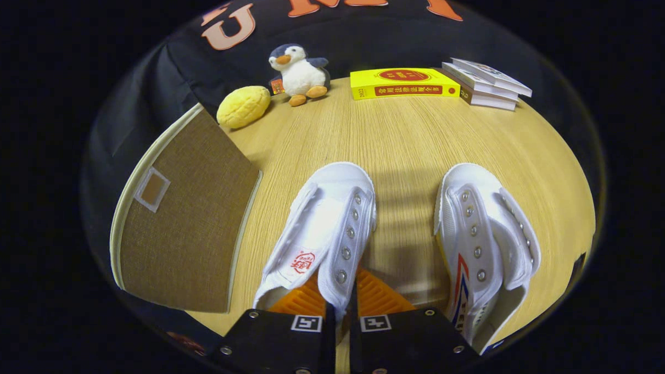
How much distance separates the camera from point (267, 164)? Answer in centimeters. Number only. 31.5
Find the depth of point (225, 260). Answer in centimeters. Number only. 18.6
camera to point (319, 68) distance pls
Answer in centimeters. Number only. 38.8
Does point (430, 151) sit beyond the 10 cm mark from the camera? yes
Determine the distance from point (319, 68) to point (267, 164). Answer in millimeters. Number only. 341
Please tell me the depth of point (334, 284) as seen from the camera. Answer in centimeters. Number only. 9.7
